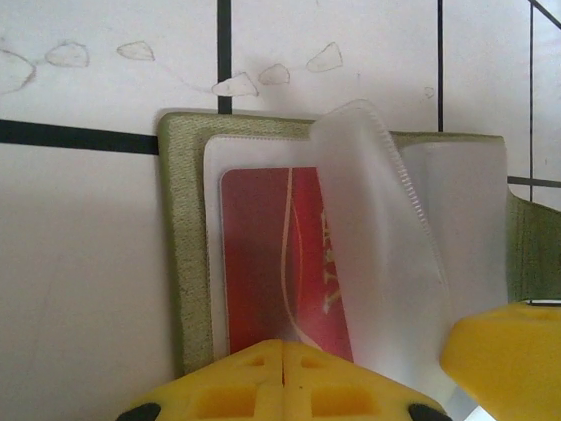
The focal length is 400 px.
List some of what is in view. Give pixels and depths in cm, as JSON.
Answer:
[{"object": "red credit card", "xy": [274, 256], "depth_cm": 9.7}, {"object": "olive-green card holder", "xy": [183, 276], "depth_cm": 8.3}]

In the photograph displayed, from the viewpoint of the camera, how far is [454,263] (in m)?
0.152

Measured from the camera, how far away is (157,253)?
0.268ft

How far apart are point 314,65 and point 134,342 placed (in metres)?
0.084

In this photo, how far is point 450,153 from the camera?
15.0 centimetres

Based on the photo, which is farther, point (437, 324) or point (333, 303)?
point (437, 324)

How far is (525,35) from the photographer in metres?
0.215

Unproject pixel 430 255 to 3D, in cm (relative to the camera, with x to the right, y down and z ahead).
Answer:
(5.2, 1.6, 13.8)

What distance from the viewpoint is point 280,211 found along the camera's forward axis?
98 mm

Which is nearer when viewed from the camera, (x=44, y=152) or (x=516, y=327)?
(x=44, y=152)

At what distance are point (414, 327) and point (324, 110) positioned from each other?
0.076 metres

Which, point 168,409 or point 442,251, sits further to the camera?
point 442,251

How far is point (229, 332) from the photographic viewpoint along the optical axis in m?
0.089

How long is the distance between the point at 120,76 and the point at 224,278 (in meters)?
0.047

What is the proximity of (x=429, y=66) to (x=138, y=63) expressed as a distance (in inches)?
4.50

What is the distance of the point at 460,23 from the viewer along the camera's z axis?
168mm

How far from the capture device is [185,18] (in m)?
0.086

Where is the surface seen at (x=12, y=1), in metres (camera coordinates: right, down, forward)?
(-0.045, -0.035, 0.065)
